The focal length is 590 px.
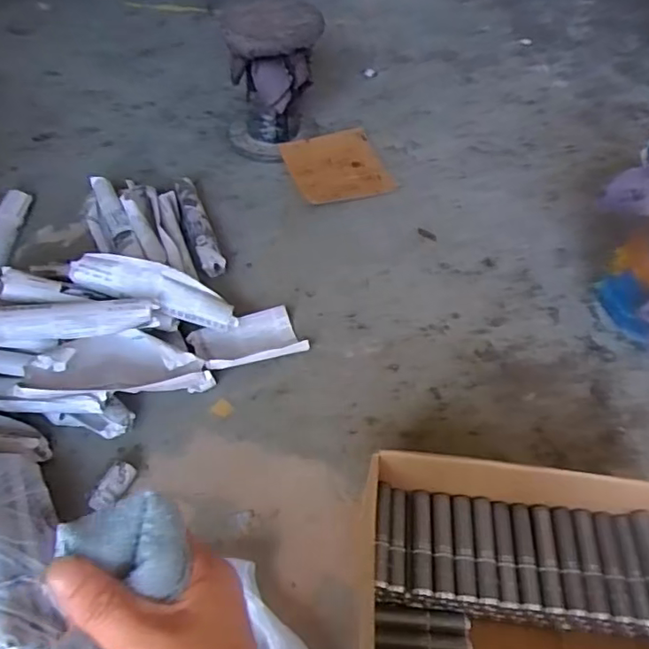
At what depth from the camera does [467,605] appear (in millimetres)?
710

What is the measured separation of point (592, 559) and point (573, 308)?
50.1 centimetres

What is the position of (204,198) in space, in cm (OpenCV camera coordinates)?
(-25.3, -26.4, 123.9)

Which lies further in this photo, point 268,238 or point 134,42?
point 134,42

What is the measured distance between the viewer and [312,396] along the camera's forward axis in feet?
3.129

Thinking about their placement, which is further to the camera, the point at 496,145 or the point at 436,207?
the point at 496,145

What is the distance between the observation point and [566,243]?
1224mm

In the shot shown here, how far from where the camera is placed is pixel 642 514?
0.768 metres

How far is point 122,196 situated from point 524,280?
2.638 ft

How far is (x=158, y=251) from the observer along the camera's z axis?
1.082m

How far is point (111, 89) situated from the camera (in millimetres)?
1580

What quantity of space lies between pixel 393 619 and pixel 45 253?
89.9cm

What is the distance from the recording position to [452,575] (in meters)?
0.725

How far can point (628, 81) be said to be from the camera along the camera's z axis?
1.596 m

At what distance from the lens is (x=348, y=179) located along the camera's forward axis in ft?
4.311

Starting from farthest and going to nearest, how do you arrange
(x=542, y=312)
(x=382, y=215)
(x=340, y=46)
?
1. (x=340, y=46)
2. (x=382, y=215)
3. (x=542, y=312)

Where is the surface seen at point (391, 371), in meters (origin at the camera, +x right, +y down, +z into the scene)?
(0.113, 0.080, 0.999)

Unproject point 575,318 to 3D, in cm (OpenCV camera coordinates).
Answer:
(46.0, -1.1, 109.8)

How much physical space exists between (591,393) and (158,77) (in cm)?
132.6

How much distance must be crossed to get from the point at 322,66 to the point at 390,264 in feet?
2.548

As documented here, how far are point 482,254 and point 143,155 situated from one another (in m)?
0.776

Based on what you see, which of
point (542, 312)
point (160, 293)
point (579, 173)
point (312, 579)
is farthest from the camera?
point (579, 173)

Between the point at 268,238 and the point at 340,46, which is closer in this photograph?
the point at 268,238
